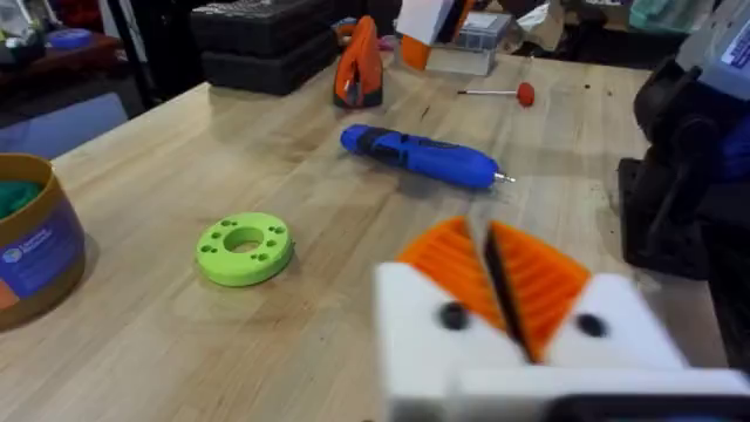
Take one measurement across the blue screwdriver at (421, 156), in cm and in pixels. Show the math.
True size ≈ 4.5 cm
Opposite edges: (417, 174), (427, 137)
Apparent size = √((427 - 417)² + (174 - 137)²) = 38 px
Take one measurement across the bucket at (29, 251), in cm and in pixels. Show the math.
True size ≈ 13.4 cm
Opposite edges: (43, 160), (43, 313)
Apparent size = 313 - 160 = 153 px
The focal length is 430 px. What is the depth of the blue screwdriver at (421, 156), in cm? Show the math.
Depth = focal length · true size / apparent size = 430 · 4.5 / 38 = 50.9 cm
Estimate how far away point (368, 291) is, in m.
0.38
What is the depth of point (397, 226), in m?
0.45
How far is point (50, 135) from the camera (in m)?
1.30
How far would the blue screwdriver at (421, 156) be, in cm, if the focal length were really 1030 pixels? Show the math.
Depth = focal length · true size / apparent size = 1030 · 4.5 / 38 = 122.0 cm
